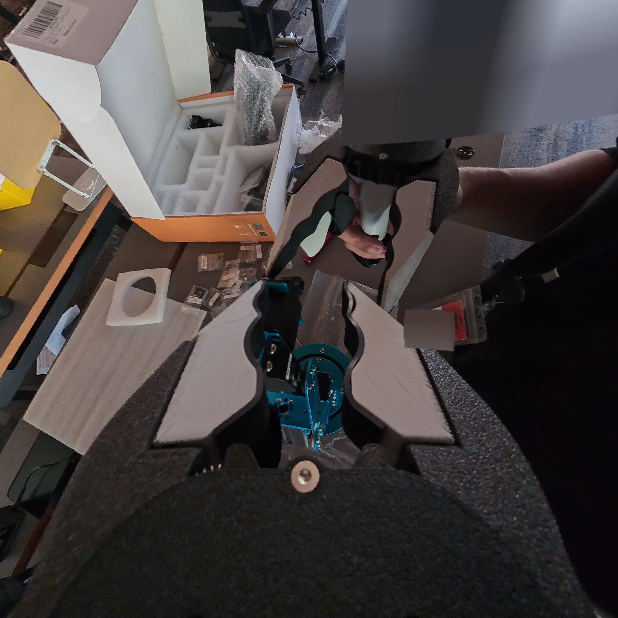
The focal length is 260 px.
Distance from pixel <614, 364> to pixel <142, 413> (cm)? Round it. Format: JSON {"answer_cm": 29}
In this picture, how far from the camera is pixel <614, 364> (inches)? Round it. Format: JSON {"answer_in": 7}
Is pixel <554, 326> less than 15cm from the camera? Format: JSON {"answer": false}
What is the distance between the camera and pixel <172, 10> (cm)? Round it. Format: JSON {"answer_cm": 46}
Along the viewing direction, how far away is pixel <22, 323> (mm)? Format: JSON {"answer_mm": 958}
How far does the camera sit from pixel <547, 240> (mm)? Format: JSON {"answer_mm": 239}
